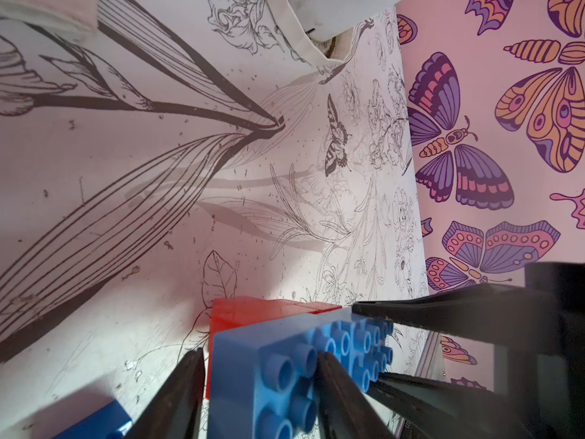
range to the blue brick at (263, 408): 73 mm
